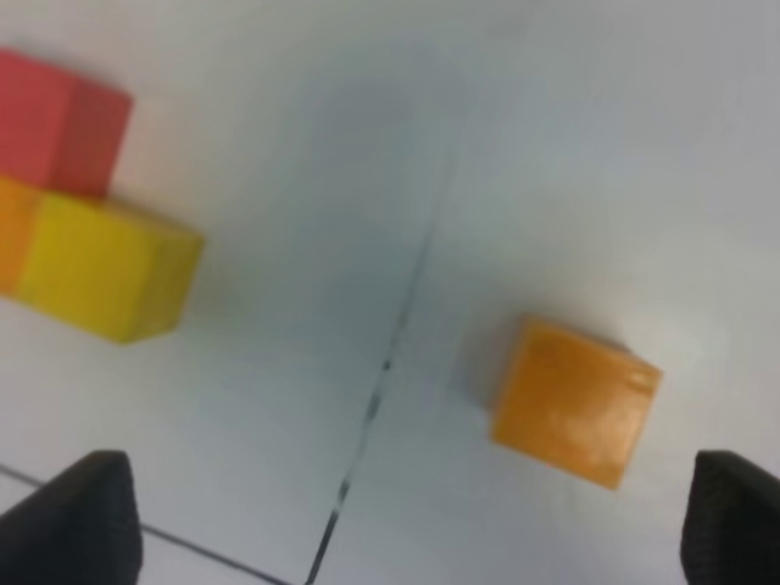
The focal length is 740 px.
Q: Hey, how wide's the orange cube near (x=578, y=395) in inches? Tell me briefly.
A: Roughly 1.7in.
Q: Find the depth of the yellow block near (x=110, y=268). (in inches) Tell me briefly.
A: About 9.5in from the camera.
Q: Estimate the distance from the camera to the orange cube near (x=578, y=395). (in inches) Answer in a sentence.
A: I'd say 9.3in.
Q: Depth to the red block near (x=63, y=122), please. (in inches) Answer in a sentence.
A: It's roughly 9.8in from the lens.
